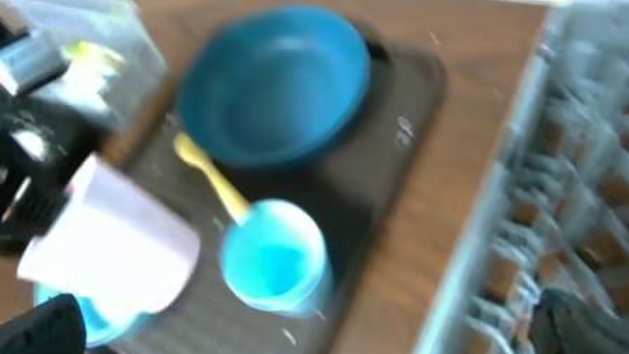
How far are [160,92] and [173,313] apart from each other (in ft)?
0.92

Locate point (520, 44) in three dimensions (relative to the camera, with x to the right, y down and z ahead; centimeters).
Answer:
(20.9, -13.5, 46.5)

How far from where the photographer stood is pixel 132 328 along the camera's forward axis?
16.58 inches

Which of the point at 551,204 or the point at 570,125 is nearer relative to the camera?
the point at 551,204

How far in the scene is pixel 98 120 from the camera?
0.54m

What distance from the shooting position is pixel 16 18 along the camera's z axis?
66.0 centimetres

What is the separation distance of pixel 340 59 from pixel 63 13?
390mm

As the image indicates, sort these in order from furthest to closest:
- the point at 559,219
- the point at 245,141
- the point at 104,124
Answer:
1. the point at 104,124
2. the point at 245,141
3. the point at 559,219

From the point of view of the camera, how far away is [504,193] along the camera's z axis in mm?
332

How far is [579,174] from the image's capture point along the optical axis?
0.37 metres

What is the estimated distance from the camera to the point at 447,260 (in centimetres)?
38.5

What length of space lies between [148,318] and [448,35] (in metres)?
0.42

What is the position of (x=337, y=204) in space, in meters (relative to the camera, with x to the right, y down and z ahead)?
(0.021, 0.026, 0.431)

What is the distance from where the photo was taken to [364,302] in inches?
15.19

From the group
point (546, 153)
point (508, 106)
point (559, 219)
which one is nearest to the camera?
point (559, 219)

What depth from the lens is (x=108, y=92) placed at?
1.654 ft

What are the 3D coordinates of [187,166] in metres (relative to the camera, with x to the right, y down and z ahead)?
(-0.139, -0.012, 0.495)

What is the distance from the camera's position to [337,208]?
42.9cm

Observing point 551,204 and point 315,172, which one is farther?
point 315,172

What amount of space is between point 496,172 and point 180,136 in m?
0.35

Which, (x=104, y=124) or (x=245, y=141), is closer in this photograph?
(x=245, y=141)

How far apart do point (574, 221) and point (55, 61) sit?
1.278ft

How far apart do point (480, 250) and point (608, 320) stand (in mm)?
243
